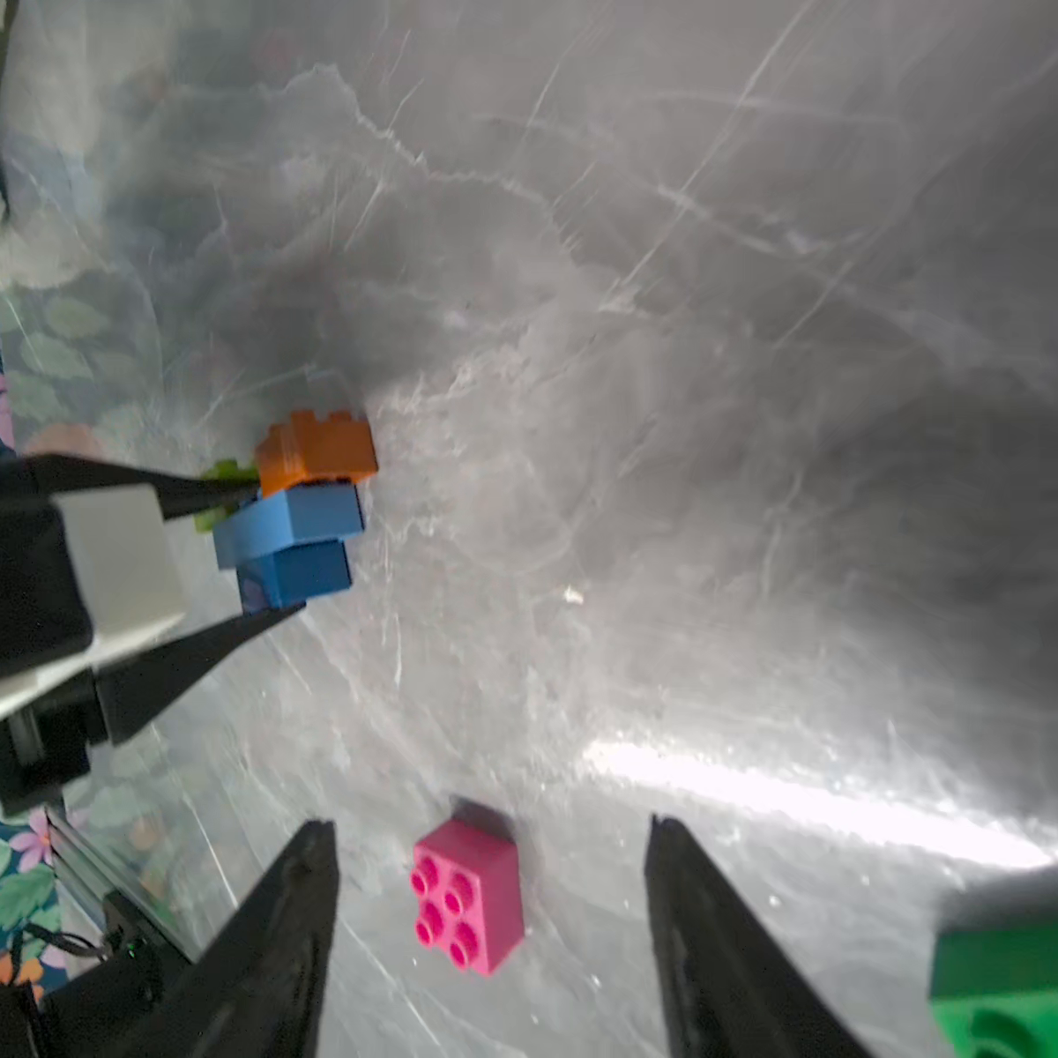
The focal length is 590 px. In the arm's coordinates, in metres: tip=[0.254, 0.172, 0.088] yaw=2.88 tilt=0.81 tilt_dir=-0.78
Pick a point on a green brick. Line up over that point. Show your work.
Green brick: pixel (1056, 989)
Going straight down, the gripper lands at: (685, 701)
Offset right in the picture ~ 0.070 m
Offset up in the picture ~ -0.024 m
Picture right, in the arm's axes = (cos(yaw), sin(yaw)) = (cos(2.88), sin(2.88)) = (-0.966, 0.259)
Picture up, in the arm's axes = (-sin(yaw), cos(yaw)) = (-0.259, -0.966)
Move = offset right * picture right + offset up * picture up = 0.070 * (-0.966, 0.259) + (-0.024) * (-0.259, -0.966) = (-0.061, 0.041) m
New position = tip + move = (0.254, 0.172) + (-0.061, 0.041) = (0.193, 0.213) m
Length of the move = sqrt((-0.061)**2 + 0.041**2) = 0.073 m
Lined up before moving (within 0.02 m)? 0.073 >= 0.02, so no
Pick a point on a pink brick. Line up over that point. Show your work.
Pink brick: pixel (465, 892)
Going straight down, the gripper lands at: (685, 701)
Offset right in the picture ~ -0.061 m
Offset up in the picture ~ -0.070 m
Picture right, in the arm's axes = (cos(yaw), sin(yaw)) = (cos(2.88), sin(2.88)) = (-0.966, 0.259)
Picture up, in the arm's axes = (-sin(yaw), cos(yaw)) = (-0.259, -0.966)
Move = offset right * picture right + offset up * picture up = -0.061 * (-0.966, 0.259) + (-0.070) * (-0.259, -0.966) = (0.077, 0.052) m
New position = tip + move = (0.254, 0.172) + (0.077, 0.052) = (0.331, 0.224) m
Length of the move = sqrt(0.077**2 + 0.052**2) = 0.093 m
Lined up before moving (within 0.02 m)? 0.093 >= 0.02, so no
